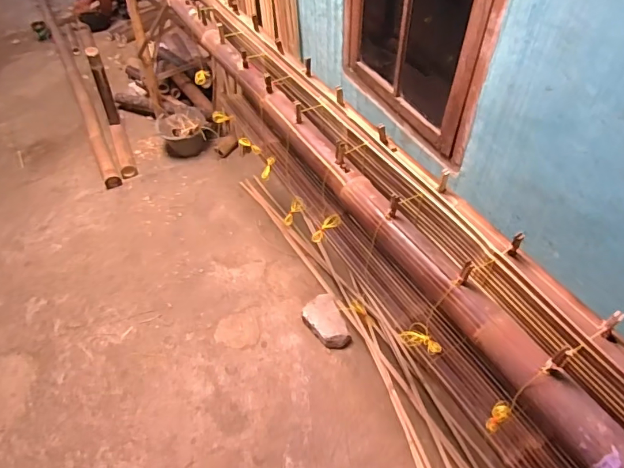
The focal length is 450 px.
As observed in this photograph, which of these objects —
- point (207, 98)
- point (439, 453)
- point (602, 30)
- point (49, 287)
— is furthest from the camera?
point (207, 98)

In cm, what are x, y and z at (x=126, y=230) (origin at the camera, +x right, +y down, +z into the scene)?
(-87.0, -1.8, 207.1)

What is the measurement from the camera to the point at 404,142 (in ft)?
4.949

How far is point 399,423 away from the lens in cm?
147.9

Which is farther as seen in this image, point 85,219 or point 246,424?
point 85,219

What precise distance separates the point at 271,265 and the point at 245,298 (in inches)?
7.08

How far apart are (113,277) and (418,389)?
129.1 cm

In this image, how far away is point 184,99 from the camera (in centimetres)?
268.5

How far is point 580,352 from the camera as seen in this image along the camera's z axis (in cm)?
69.7

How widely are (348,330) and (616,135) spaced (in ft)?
3.494

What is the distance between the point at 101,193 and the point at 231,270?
0.885 metres

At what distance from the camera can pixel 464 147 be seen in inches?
50.24

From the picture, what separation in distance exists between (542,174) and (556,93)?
0.643ft

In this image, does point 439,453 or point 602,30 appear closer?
point 602,30

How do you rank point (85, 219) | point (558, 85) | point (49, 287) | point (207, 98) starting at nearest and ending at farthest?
point (558, 85)
point (49, 287)
point (85, 219)
point (207, 98)

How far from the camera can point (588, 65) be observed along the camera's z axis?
841mm

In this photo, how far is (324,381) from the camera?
1.586 metres

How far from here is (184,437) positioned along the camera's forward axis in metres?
1.468

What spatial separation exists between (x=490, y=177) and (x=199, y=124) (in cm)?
155.7

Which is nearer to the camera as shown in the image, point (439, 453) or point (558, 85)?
point (558, 85)

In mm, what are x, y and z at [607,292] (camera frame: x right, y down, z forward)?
(662, 131, 1025)

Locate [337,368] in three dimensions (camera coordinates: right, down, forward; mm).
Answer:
(91, 479, 1608)

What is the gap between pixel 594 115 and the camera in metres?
0.872
